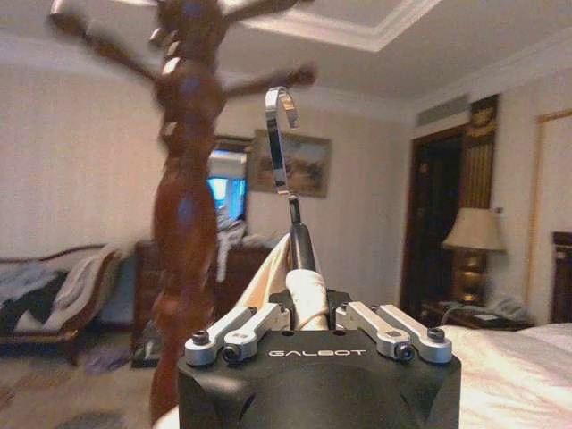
Q1. Depth-wise, the surface at column 484, row 111 or the surface at column 557, row 241: which comes first?
A1. The surface at column 557, row 241.

Q2. depth check: the surface at column 401, row 288 beyond the surface at column 466, row 69? Write 1 for yes and 0 for no.
A2. 1

Q3. I want to know how far the surface at column 557, row 241 is from the surface at column 466, row 69.
A3. 1.62 metres.

